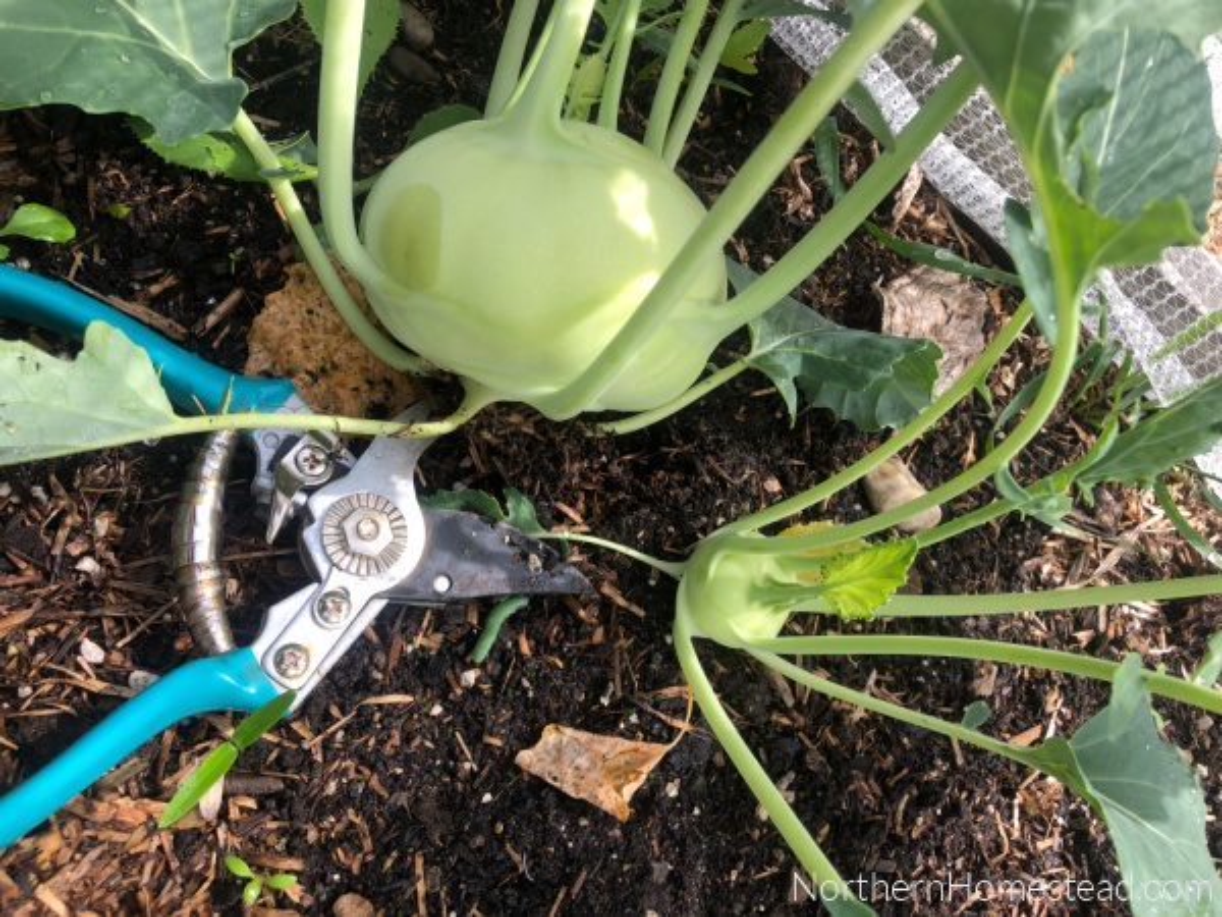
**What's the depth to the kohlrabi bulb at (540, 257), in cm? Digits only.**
26.4

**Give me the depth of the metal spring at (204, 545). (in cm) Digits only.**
29.2

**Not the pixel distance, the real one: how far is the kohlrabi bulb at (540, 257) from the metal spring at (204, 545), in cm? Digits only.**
10.6

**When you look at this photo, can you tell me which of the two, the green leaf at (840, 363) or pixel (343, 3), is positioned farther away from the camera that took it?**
green leaf at (840, 363)

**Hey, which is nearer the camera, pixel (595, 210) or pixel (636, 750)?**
pixel (595, 210)

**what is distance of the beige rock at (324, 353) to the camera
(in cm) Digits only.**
32.7

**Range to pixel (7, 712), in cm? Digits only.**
29.4

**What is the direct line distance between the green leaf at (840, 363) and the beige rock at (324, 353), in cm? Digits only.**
13.4

